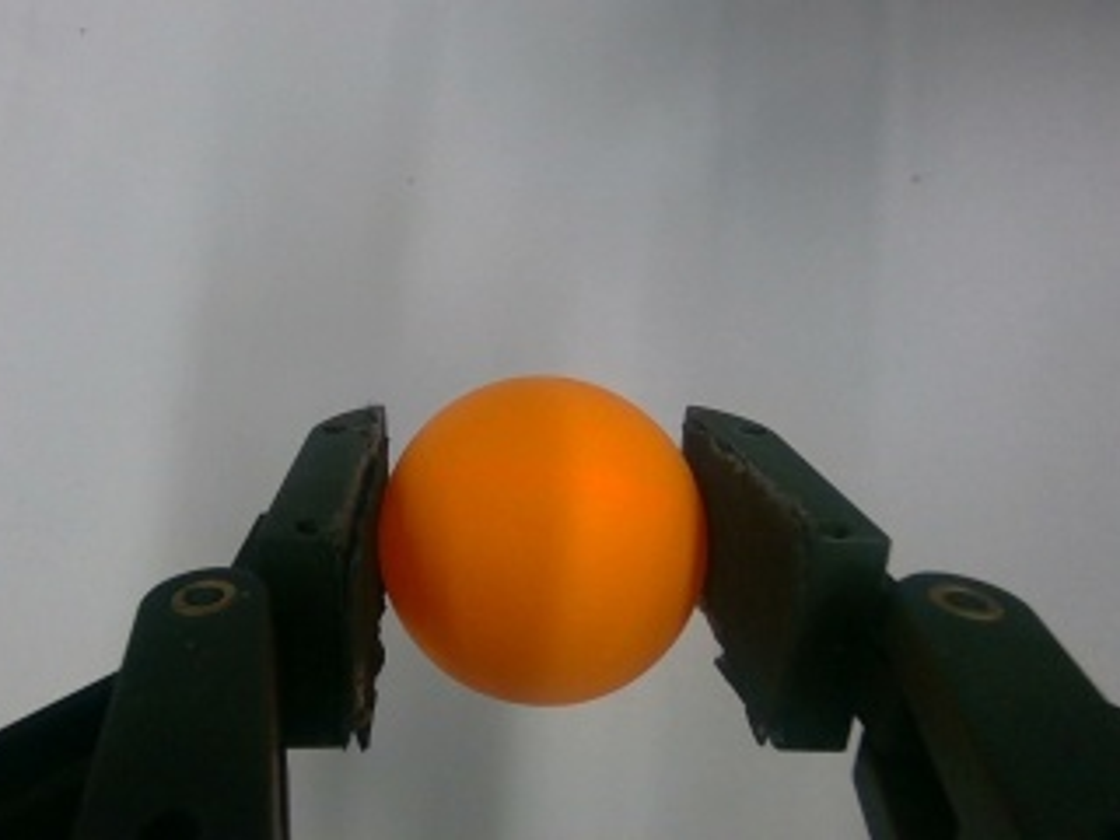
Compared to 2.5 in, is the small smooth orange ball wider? No
